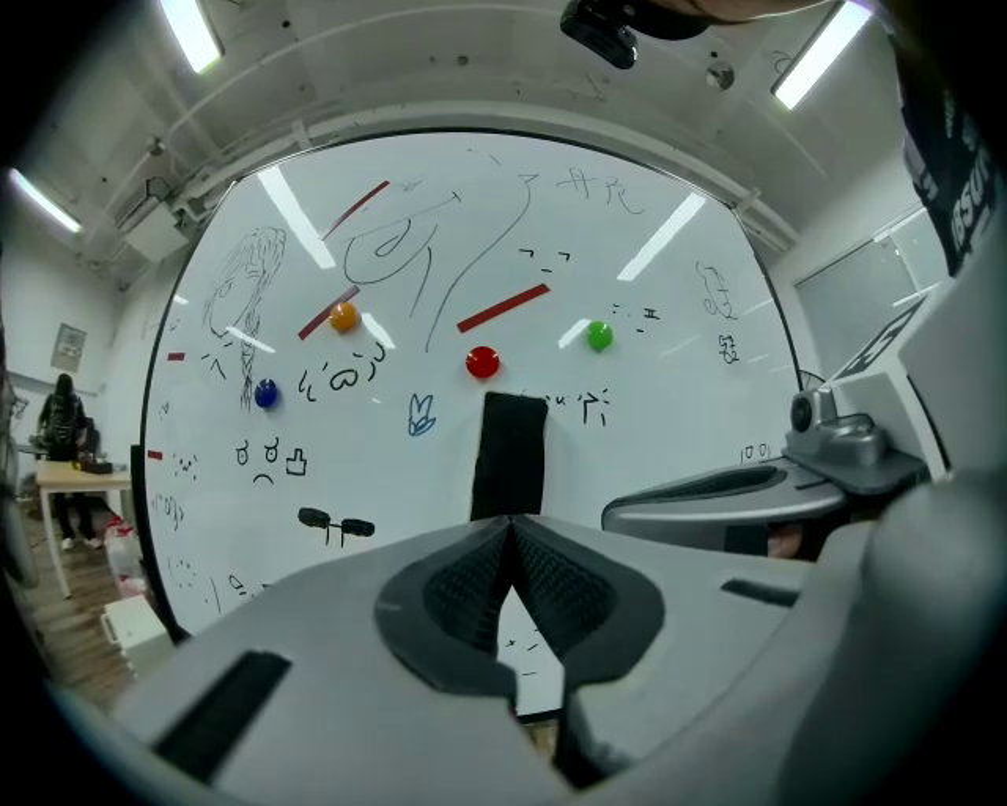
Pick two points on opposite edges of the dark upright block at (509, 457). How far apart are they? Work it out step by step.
Actual span ≈ 5.8 cm
Endpoints: (478, 455), (544, 461)
Span in pixels = √((544 − 478)² + (461 − 455)²) = 66 px
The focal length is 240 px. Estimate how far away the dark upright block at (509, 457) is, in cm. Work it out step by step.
Depth = focal length × actual span ÷ span in pixels = 240 × 5.8 ÷ 66 = 21.1 cm
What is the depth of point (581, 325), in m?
0.236
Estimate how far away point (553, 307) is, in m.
0.235
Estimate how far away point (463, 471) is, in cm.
19.9
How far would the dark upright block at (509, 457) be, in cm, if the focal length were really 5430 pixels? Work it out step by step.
Depth = focal length × actual span ÷ span in pixels = 5430 × 5.8 ÷ 66 = 477.2 cm
